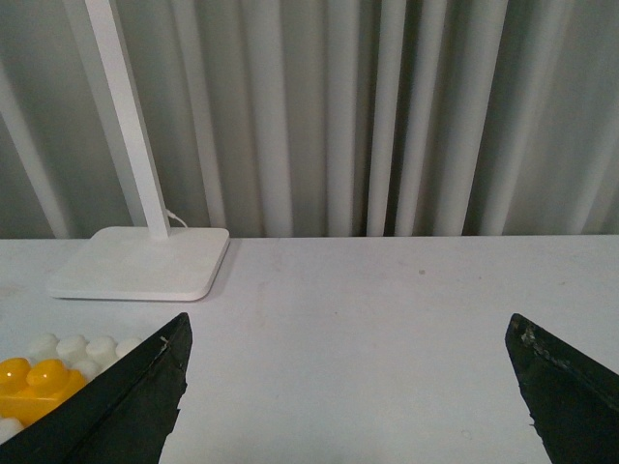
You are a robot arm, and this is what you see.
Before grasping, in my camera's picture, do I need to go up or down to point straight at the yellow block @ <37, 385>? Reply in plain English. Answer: Seen from the hand camera, aiming at the yellow block @ <37, 385> calls for a shift down.
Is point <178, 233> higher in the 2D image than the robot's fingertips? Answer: Yes.
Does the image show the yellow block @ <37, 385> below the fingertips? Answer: Yes.
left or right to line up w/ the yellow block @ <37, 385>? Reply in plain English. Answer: The yellow block @ <37, 385> is positioned to the gripper's left.
